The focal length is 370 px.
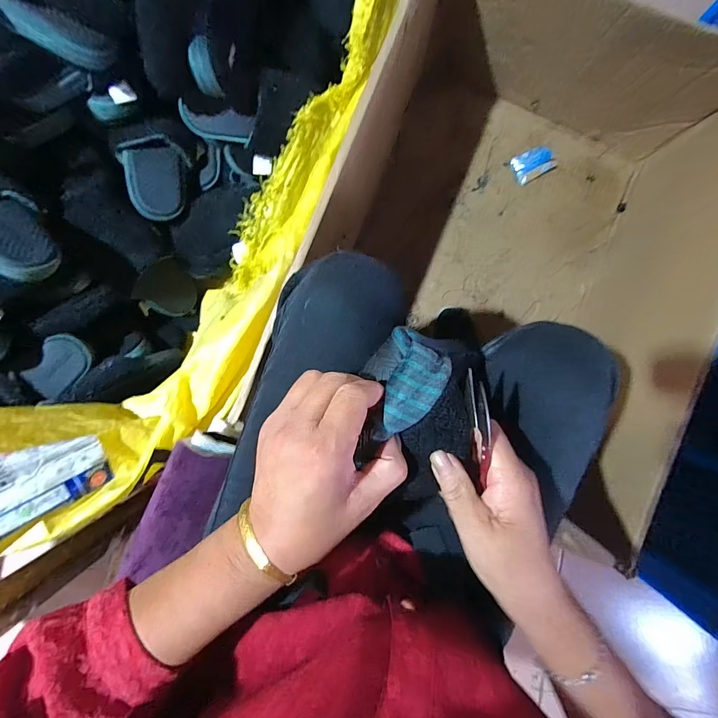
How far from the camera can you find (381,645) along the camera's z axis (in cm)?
21.5

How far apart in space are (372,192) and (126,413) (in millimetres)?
562

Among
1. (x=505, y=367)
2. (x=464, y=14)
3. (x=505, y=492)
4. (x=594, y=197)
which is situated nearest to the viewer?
(x=505, y=492)

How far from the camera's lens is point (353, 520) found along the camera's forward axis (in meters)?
0.221

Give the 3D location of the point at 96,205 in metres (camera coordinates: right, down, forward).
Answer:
(-0.376, -0.220, 0.533)

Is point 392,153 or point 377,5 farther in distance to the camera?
point 392,153

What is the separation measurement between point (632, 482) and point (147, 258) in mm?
730

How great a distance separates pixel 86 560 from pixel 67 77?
608 mm

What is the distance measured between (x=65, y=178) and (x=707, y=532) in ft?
3.155

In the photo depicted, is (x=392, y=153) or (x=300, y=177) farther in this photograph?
(x=392, y=153)

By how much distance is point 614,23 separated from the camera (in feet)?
1.571

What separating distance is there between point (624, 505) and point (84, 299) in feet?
2.594

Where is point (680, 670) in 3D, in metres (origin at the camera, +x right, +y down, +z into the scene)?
(1.029, 0.997, 1.195)

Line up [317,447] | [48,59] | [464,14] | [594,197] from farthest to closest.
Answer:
1. [594,197]
2. [464,14]
3. [48,59]
4. [317,447]

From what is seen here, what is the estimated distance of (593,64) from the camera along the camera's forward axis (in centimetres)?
55.6

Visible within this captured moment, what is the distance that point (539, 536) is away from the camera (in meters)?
0.226

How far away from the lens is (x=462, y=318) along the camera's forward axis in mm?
686

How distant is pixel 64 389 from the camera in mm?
568

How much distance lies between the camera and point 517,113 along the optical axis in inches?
28.34

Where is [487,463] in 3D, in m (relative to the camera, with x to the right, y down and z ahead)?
(0.082, 0.067, 0.237)

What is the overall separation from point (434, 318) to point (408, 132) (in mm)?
361

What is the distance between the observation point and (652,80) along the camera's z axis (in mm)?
560

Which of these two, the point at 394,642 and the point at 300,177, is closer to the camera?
the point at 394,642
